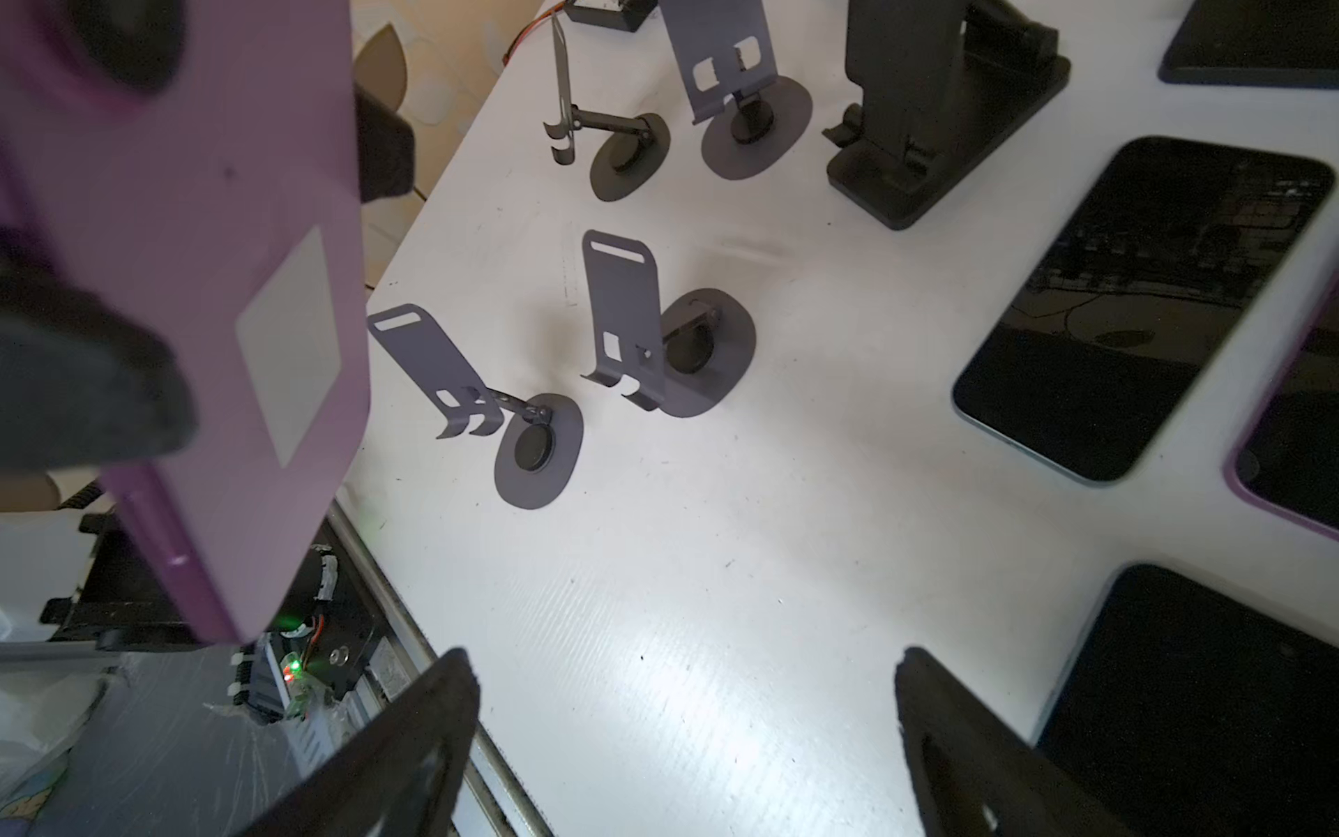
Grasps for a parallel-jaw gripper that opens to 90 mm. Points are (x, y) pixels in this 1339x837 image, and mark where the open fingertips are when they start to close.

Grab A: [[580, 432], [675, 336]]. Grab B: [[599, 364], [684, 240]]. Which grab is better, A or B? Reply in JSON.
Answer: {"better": "B", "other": "finger_hits_object"}

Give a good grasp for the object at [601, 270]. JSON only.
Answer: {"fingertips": [[626, 423], [683, 262]]}

